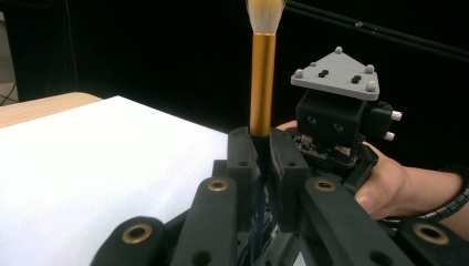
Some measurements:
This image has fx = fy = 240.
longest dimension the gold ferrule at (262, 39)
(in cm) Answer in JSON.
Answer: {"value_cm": 4.2}
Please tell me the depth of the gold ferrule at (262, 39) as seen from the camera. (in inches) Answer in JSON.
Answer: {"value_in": 3.5}
